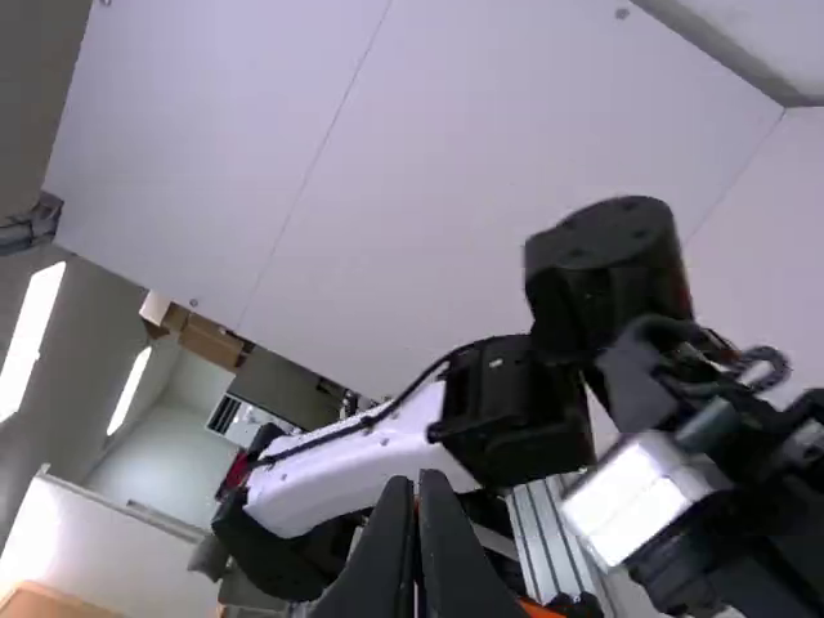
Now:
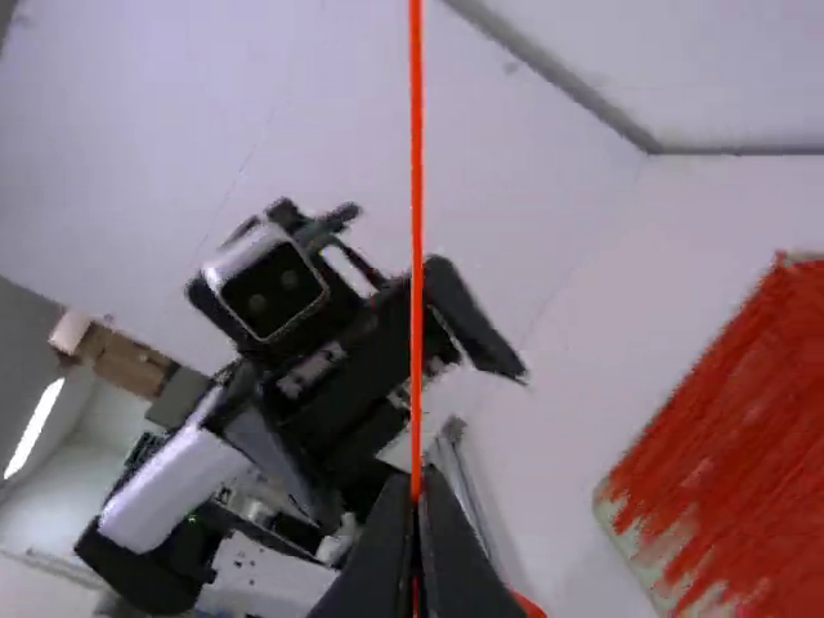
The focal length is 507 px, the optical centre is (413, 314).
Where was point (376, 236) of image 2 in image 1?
[465, 213]
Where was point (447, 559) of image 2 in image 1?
on the gripper
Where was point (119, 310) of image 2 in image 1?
[203, 295]
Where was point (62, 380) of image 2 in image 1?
[150, 348]
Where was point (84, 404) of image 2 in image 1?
[170, 370]
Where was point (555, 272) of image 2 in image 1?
hidden
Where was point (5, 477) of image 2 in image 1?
[108, 433]
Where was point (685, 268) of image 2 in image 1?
out of view
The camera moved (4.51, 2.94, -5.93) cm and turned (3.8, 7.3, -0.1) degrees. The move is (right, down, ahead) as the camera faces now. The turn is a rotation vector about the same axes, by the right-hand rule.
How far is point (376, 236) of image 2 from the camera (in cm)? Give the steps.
Same point in image 1: (465, 213)
Lens distortion: small
Without the rotation = (465, 213) rotated by (-3.8, -7.3, 0.1) degrees = (400, 248)
Shift in x = 400 − 376 = 24 px
Pixels from centre = 400 − 413 = -13 px
Depth = (focal length × move right − pixels from centre × move ahead) ÷ shift = (507 × 4.51 − (-13) × (-5.93)) ÷ 24 = (2286.57 − 77.09) ÷ 24 = 2209.48 ÷ 24 = 92.1 cm
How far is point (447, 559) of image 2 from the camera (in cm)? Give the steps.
Same point in image 1: it moves with the camera, so can't triangulate
Estimated depth ≈ 6.2 cm
